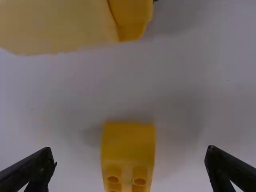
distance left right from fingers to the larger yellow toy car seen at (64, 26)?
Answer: 0.7 in to the left
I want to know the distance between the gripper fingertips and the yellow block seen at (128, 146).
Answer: roughly 0.6 in
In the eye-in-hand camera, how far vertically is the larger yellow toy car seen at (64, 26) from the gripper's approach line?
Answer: 2.8 in up
